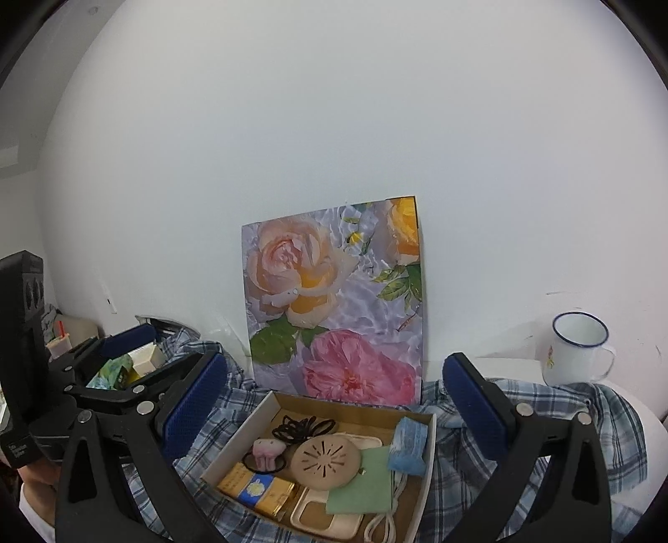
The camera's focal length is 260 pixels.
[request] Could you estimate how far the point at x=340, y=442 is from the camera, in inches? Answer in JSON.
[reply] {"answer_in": 10.3}
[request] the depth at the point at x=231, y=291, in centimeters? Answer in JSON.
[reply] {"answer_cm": 52.7}
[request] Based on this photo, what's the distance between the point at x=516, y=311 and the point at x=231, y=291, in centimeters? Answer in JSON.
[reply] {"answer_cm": 56.8}
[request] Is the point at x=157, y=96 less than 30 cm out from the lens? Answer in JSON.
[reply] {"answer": false}
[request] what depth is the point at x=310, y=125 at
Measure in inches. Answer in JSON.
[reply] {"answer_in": 15.1}
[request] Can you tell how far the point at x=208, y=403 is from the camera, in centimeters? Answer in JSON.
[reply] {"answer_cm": 8.4}
